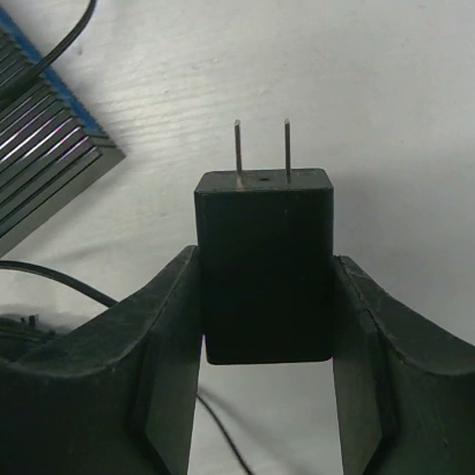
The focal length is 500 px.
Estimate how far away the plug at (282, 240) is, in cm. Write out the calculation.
Physical span ~ 3.3 cm
Endpoints: (198, 243), (332, 239)
Span in pixels = sqrt((332 - 198)**2 + (243 - 239)**2) = 134 px
Depth = focal length * physical span / span in pixels = 500 * 3.3 / 134 = 12.3 cm
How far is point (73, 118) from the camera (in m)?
0.162
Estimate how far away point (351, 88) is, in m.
0.193
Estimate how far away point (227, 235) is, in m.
0.123
